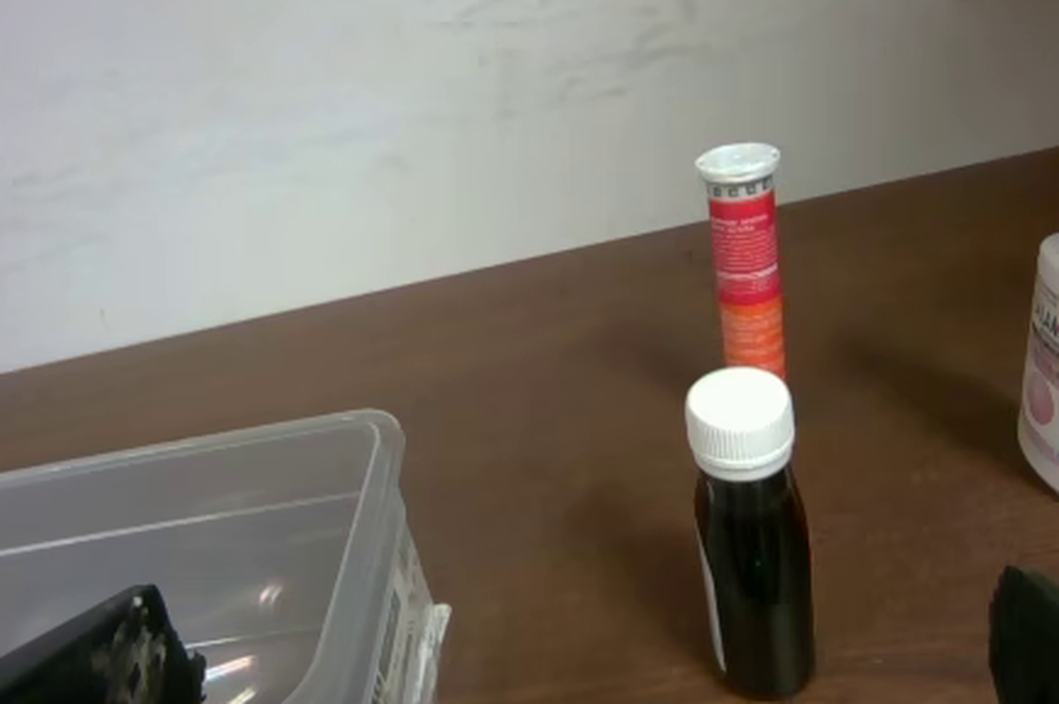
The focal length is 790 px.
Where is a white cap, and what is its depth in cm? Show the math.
Position in the image: (737, 399)
Opposite edges: (739, 367), (739, 479)
Size in pixels = 479 − 367 = 112 px
Real size ≈ 3.3 cm
Depth = focal length × real size / size in pixels = 790 × 3.3 / 112 = 23.3 cm
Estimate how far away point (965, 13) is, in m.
0.548
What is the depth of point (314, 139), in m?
0.574
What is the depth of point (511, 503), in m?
0.366
